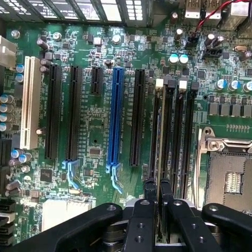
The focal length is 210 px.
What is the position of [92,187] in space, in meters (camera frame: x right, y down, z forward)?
(-0.033, 0.061, 0.205)

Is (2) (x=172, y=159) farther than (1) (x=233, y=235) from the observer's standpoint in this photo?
Yes

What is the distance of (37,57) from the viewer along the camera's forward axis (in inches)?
8.23

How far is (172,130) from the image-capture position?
0.633 ft

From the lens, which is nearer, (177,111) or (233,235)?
(233,235)

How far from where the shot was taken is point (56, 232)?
0.082 metres

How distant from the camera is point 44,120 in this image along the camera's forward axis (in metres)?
0.208

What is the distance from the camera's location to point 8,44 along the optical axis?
0.198m

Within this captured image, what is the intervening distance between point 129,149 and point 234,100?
0.364 feet

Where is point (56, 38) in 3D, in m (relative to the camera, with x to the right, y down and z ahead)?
(-0.067, -0.085, 0.205)

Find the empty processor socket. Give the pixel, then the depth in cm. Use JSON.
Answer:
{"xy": [234, 176], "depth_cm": 18.7}

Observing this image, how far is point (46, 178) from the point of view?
0.687 ft

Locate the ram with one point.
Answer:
(159,152)

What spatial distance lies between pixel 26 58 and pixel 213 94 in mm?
177

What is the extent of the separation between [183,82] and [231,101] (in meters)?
0.053

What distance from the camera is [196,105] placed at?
7.58 inches

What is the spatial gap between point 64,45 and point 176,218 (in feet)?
0.608

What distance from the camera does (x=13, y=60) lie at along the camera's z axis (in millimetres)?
207

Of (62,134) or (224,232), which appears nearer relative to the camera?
(224,232)
